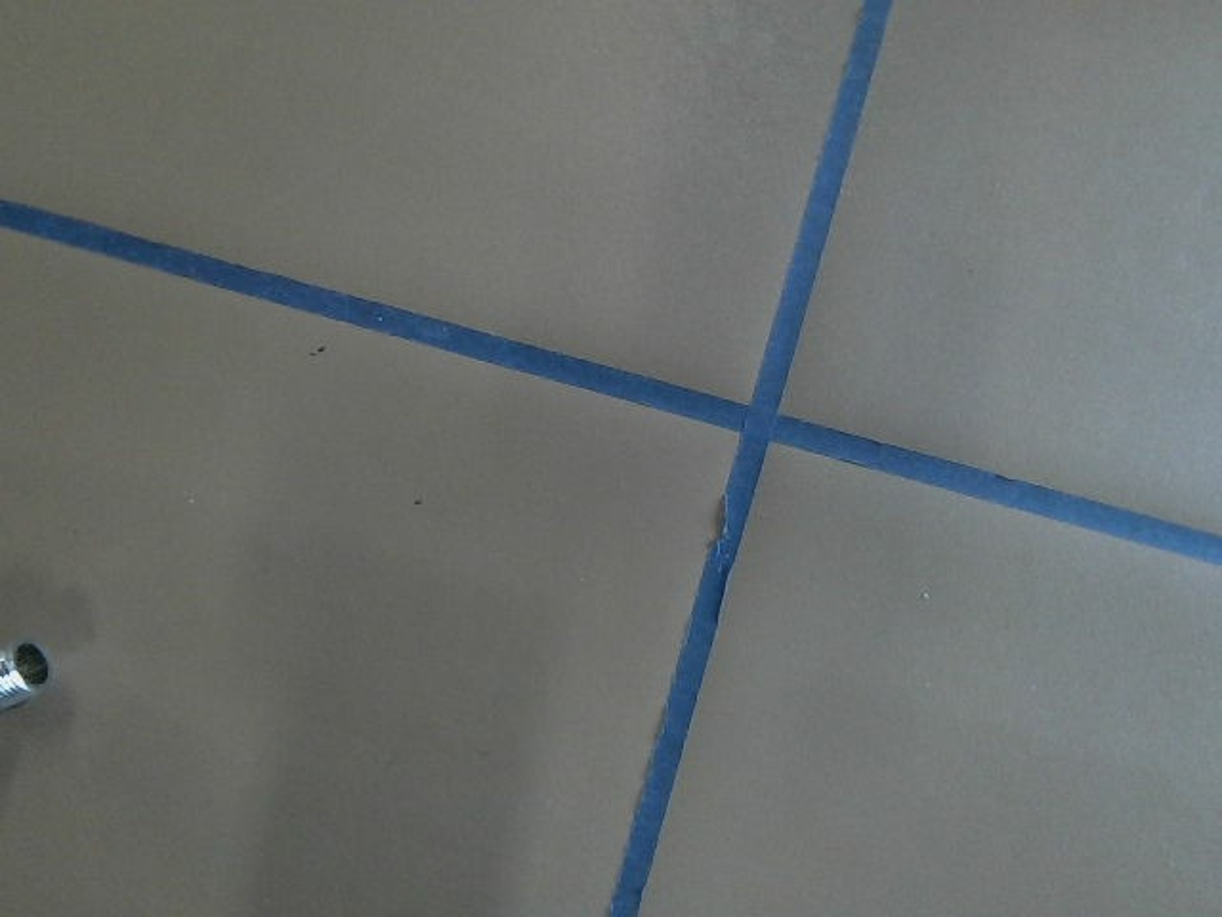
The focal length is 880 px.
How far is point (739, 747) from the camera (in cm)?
31.2
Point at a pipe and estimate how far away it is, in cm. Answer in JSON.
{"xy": [23, 663], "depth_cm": 28.5}
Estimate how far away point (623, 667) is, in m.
0.313
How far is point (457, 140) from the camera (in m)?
0.321
